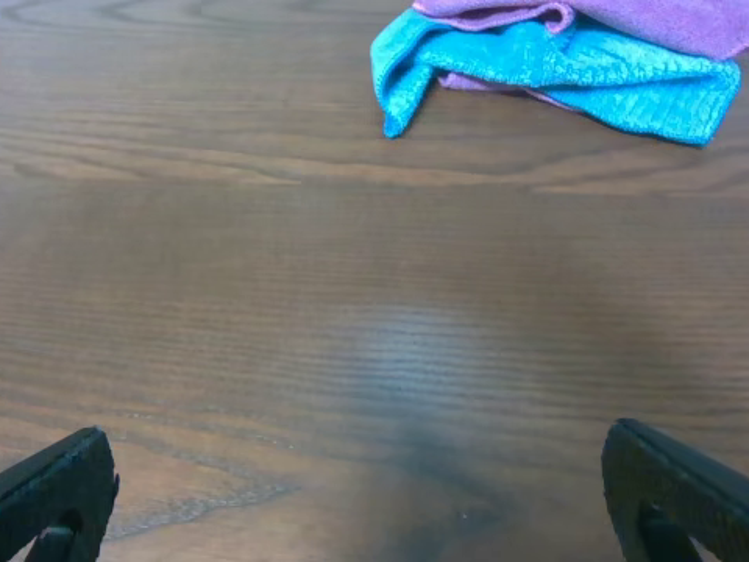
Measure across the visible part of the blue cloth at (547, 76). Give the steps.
Actual size: about 23.3 cm
Edge pixels: (373, 72), (739, 81)
Size in the image = sqrt((739 - 373)^2 + (81 - 72)^2) = 366 px
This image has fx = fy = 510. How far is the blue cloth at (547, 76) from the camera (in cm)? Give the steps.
Distance = focal length * actual size / size in the image = 510 * 23.3 / 366 = 32.5 cm
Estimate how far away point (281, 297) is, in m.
0.263
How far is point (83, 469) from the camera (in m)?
0.086
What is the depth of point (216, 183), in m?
0.322
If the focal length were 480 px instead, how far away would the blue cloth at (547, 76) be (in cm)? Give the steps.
Distance = focal length * actual size / size in the image = 480 * 23.3 / 366 = 30.6 cm
